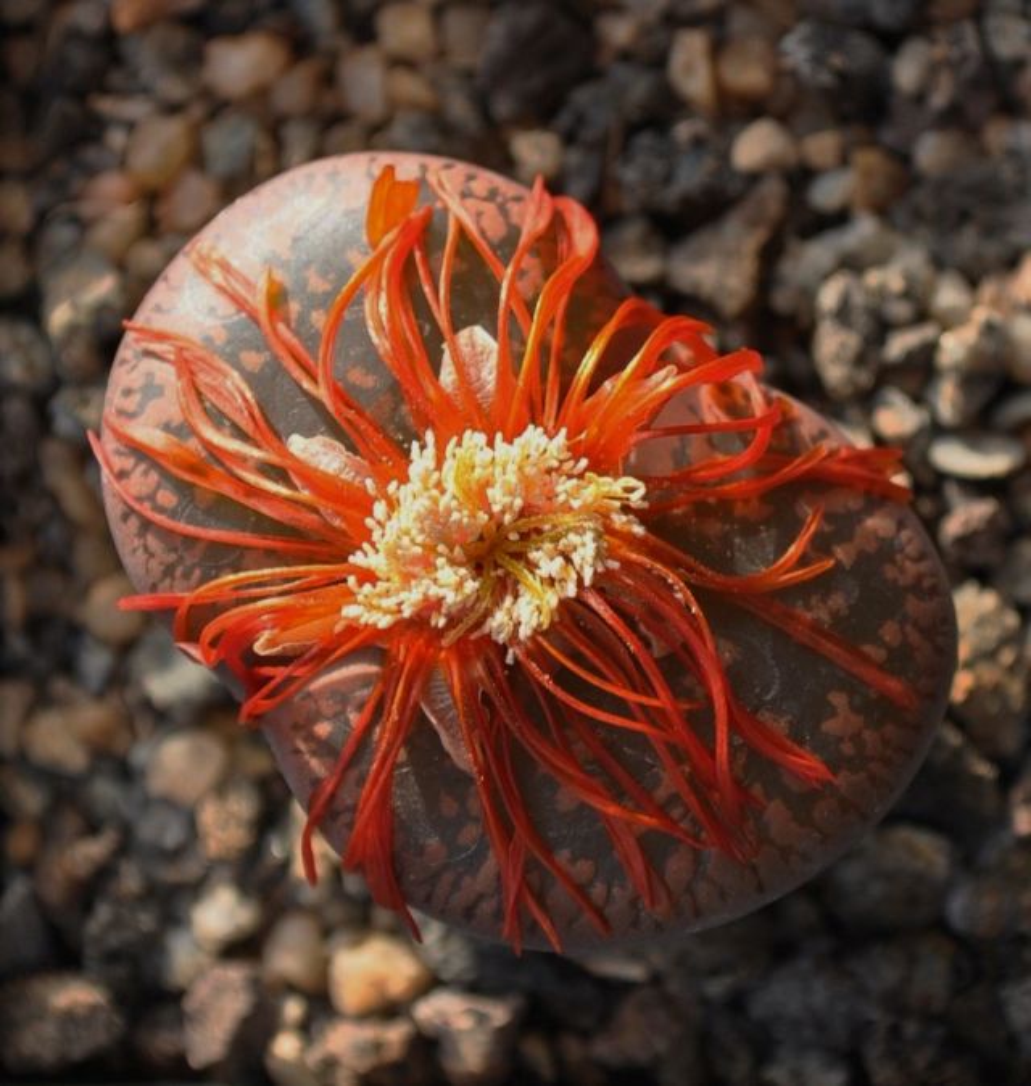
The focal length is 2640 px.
| max dimension of the white stamen cluster | 1.0cm |
| the pale beige pebble near [376, 975] range from camera | 11.3cm |
| deeper of the small pebble near [730, 252] and the white stamen cluster | the small pebble |
| depth reading for the red flower | 9.1cm |
| width across the red flower | 2.9cm |
